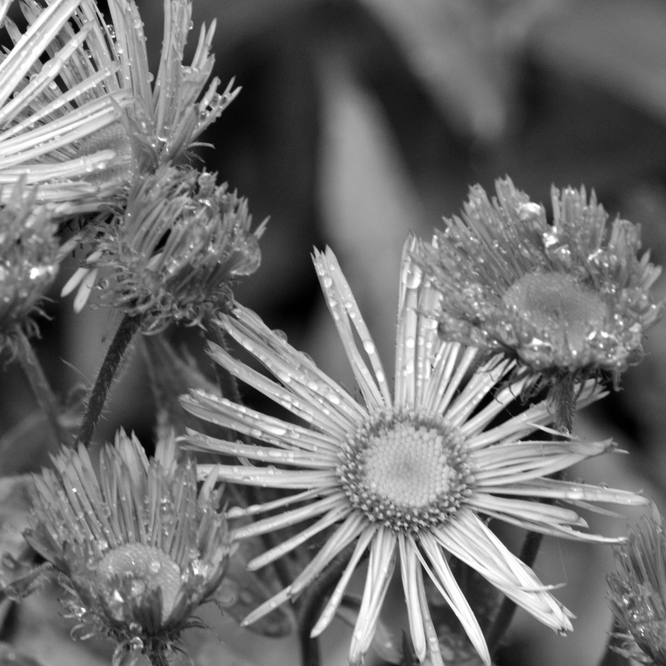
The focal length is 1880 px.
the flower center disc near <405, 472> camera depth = 5.8 inches
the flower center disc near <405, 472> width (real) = 0.4 inches
